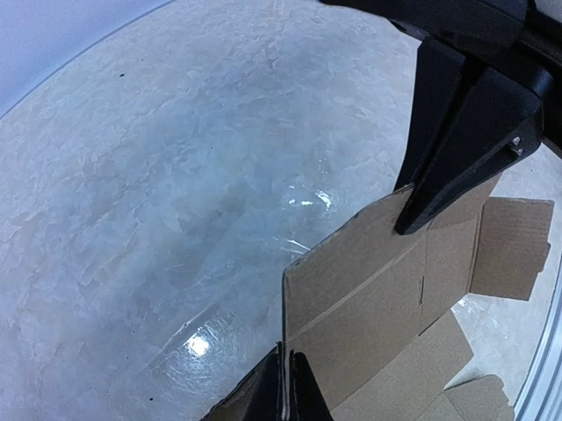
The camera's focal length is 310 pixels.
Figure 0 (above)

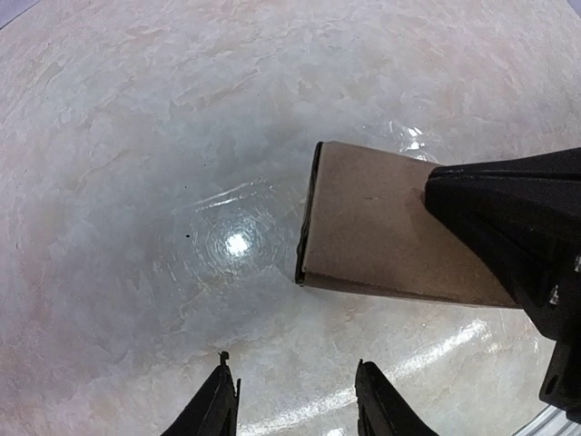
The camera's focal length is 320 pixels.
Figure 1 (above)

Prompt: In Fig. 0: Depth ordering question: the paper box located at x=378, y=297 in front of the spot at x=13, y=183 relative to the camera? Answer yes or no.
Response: Yes.

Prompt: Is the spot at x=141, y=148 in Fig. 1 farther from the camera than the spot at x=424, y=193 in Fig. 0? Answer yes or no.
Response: Yes.

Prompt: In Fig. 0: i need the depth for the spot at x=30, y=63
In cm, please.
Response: 32.6 centimeters.

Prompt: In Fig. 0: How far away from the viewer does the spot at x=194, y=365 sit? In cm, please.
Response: 20.9 centimeters.

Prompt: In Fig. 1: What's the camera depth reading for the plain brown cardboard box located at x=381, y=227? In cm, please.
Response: 11.4 centimeters.

